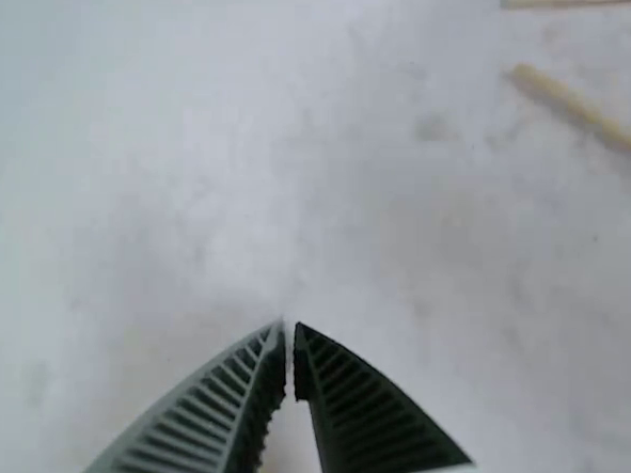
does the surface at (233, 66) sit further than 5 inches away from the lens
Write 1 for yes and 0 for no.
1
What's the distance from my viewpoint to the surface at (412, 92)?
approx. 7.0 inches
Camera distance of the surface at (143, 115)?
approx. 8.3 inches
distance camera the surface at (248, 83)
approx. 7.9 inches
What's the length of the vector from the surface at (602, 162) to the surface at (446, 369)?
approx. 3.2 inches
Find the distance between the surface at (526, 377) and the camera.
approx. 5.5 inches
The surface at (602, 162) is how far from the camera?
approx. 6.0 inches
